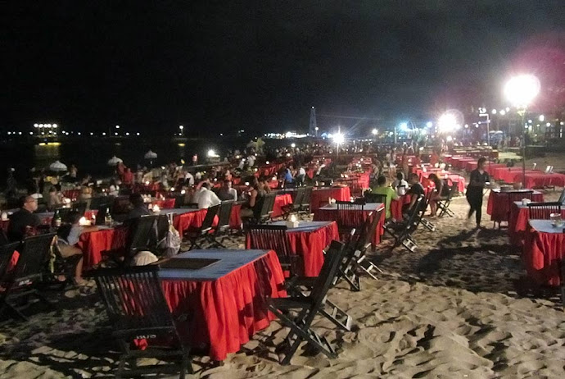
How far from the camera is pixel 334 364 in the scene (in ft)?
14.8

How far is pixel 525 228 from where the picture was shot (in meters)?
8.61

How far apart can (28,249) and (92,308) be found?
3.33ft

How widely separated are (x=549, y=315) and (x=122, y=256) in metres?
5.59

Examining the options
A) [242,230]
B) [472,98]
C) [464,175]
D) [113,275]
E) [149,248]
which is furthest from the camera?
[472,98]

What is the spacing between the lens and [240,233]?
1162 centimetres

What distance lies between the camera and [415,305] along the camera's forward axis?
6.11 metres

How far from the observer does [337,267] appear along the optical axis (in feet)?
15.6

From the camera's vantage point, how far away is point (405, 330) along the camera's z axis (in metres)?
5.25

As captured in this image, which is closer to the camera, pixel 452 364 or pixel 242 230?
pixel 452 364

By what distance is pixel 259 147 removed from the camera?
57.6 meters

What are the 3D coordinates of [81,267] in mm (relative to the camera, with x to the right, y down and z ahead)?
(-2839, 1104, 7949)

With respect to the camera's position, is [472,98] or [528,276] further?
[472,98]

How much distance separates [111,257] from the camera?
8.04 meters

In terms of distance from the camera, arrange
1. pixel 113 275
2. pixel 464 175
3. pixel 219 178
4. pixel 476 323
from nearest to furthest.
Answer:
pixel 113 275 < pixel 476 323 < pixel 219 178 < pixel 464 175

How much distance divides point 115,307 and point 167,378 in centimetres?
70

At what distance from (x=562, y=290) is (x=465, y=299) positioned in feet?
3.26

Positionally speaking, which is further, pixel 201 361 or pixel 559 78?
pixel 559 78

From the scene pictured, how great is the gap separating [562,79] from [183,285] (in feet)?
116

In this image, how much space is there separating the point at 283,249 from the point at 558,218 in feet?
11.4

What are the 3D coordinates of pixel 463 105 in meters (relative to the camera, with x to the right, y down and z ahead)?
(20.15, -9.37, 62.81)

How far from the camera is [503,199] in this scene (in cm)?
1112

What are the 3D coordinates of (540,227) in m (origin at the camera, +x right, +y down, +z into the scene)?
(3.15, 0.47, 6.89)
